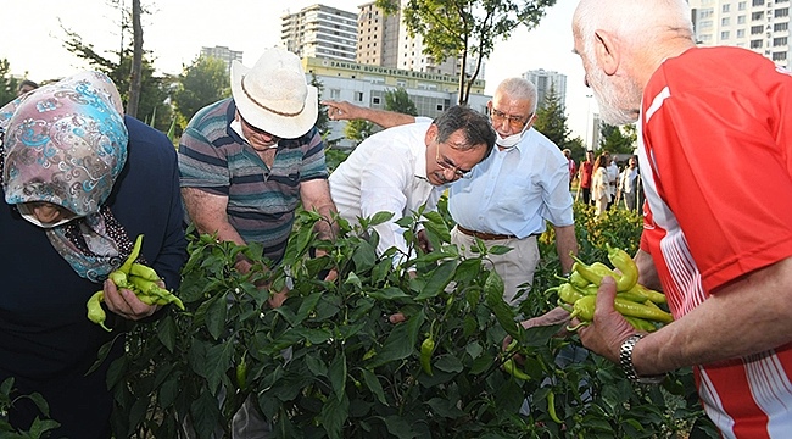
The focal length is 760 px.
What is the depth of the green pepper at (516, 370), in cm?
194.1
